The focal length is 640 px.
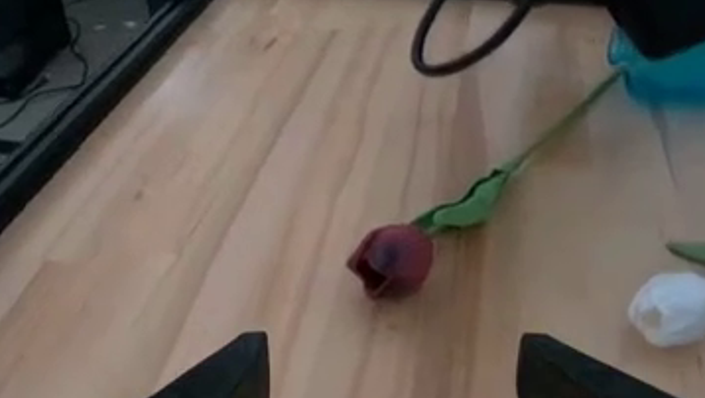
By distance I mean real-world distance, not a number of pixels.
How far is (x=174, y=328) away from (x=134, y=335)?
0.019m

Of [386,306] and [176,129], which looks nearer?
[386,306]

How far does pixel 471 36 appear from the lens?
1.851 ft

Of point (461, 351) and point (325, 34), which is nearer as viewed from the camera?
point (461, 351)

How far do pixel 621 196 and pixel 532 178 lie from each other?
2.09 inches

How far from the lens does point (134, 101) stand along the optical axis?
1.584ft

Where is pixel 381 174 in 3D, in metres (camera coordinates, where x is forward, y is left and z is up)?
(0.406, -0.018, 0.015)

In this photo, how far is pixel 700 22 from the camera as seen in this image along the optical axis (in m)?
0.328

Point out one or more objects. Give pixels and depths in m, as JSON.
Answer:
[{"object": "white tulip", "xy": [674, 308], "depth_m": 0.278}, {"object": "maroon tulip", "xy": [388, 261], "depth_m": 0.304}]

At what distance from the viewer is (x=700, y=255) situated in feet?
1.104

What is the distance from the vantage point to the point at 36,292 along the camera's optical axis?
1.078 feet

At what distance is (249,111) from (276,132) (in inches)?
1.50

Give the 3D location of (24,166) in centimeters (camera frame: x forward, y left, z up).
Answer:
(38.9, 20.0, 2.0)

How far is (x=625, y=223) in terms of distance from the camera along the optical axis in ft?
1.205

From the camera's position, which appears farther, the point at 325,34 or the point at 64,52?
the point at 64,52

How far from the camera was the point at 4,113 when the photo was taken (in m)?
2.058

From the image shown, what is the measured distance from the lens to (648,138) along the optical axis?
17.16 inches

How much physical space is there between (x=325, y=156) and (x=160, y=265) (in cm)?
13.3
